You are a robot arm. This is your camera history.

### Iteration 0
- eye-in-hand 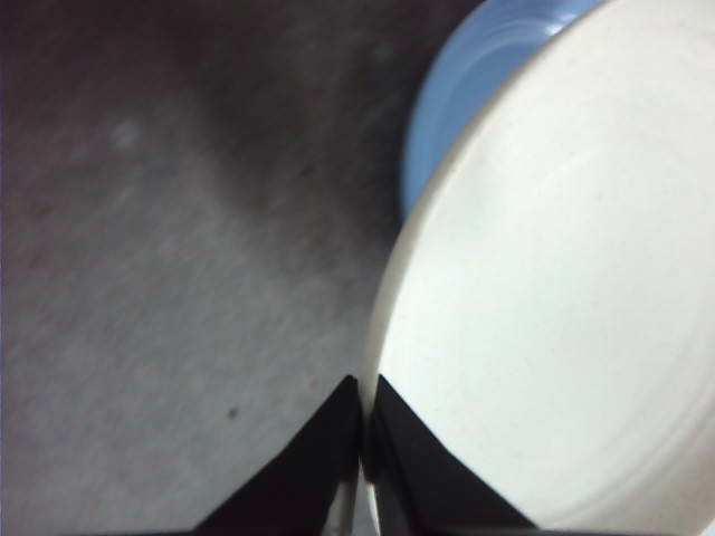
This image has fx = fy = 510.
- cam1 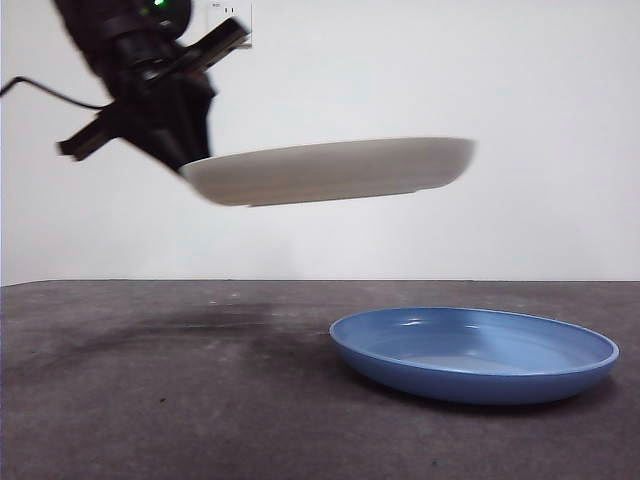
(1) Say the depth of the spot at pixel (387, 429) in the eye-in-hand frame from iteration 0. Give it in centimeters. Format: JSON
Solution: {"estimate_cm": 9.5}

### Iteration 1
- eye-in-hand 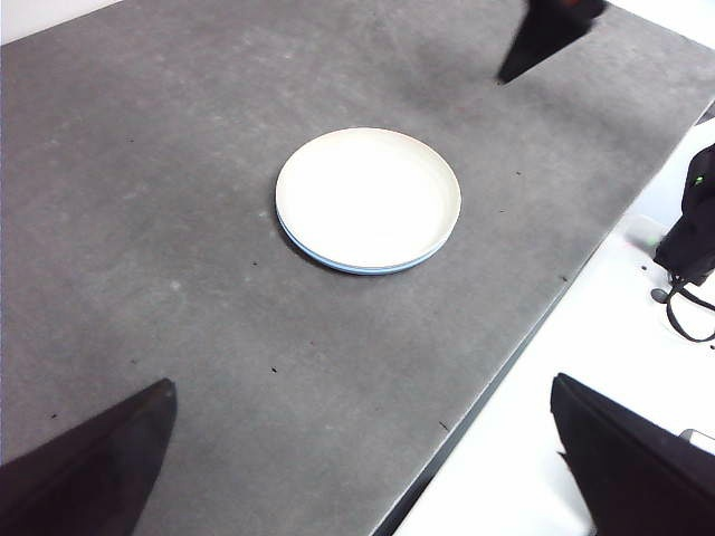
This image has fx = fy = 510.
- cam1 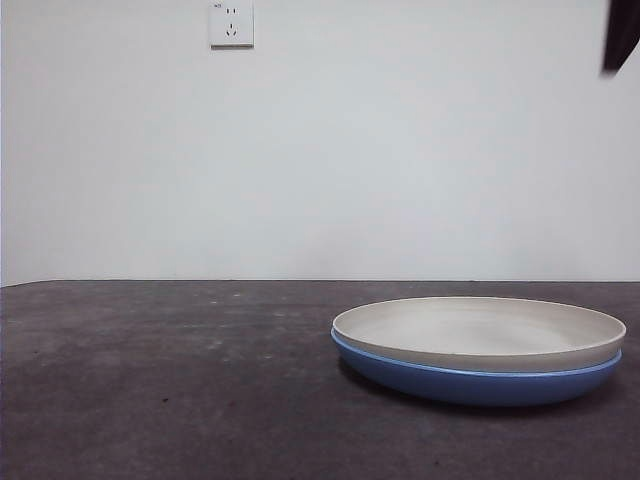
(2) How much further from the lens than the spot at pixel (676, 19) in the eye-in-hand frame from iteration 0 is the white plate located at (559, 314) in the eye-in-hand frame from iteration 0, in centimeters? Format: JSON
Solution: {"estimate_cm": 3.0}
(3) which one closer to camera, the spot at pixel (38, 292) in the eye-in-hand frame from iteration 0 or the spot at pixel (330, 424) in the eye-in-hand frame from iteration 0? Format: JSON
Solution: {"estimate": "spot at pixel (330, 424) in the eye-in-hand frame from iteration 0"}
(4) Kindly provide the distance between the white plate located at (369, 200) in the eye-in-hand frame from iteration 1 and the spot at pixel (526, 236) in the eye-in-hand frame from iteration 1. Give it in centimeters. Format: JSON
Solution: {"estimate_cm": 18.4}
